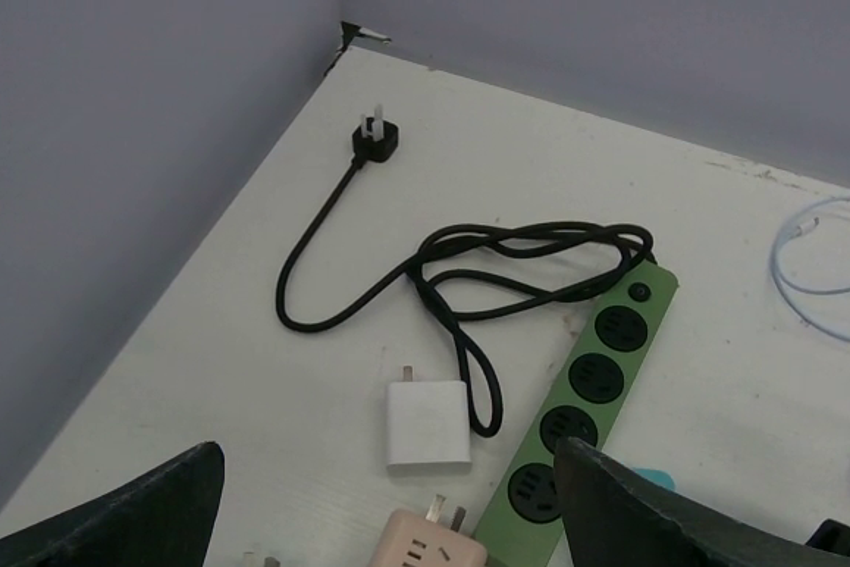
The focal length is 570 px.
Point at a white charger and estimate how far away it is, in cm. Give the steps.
Location: (427, 412)
Edges: (426, 382), (429, 471)
Apparent size = sqrt((429 - 426)^2 + (471 - 382)^2) = 89 px
Physical size ≈ 5.8 cm
Depth = focal length * physical size / apparent size = 570 * 5.8 / 89 = 37.1 cm
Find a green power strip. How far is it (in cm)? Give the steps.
Location: (518, 529)
Edges: (543, 403), (606, 434)
Apparent size = sqrt((606 - 543)^2 + (434 - 403)^2) = 70 px
Physical size ≈ 4.4 cm
Depth = focal length * physical size / apparent size = 570 * 4.4 / 70 = 35.8 cm
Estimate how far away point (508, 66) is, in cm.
57.2
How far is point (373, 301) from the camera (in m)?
0.439
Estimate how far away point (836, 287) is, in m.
0.451
